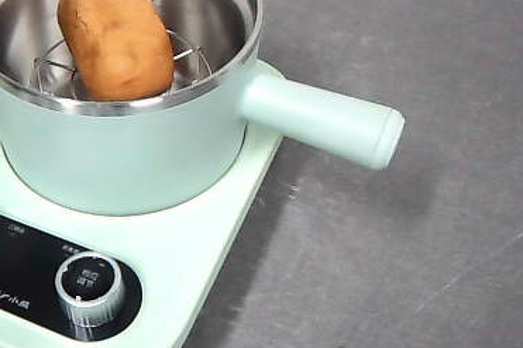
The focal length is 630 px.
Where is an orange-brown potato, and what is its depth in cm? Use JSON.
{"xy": [114, 38], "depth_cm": 32.8}
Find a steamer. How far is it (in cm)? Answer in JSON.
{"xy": [123, 158], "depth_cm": 32.0}
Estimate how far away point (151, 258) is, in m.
0.34
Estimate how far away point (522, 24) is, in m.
0.55
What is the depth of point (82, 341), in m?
0.31
